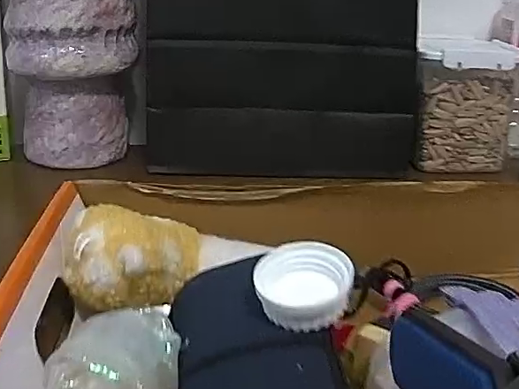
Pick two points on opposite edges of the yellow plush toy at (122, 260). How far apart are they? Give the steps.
Physical span ≈ 7.1 cm
Edges: (65, 258), (199, 263)
Span in pixels = √((199 − 65)² + (263 − 258)²) = 134 px
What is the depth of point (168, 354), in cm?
27.0
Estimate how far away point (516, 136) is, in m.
0.621
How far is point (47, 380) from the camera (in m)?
0.264
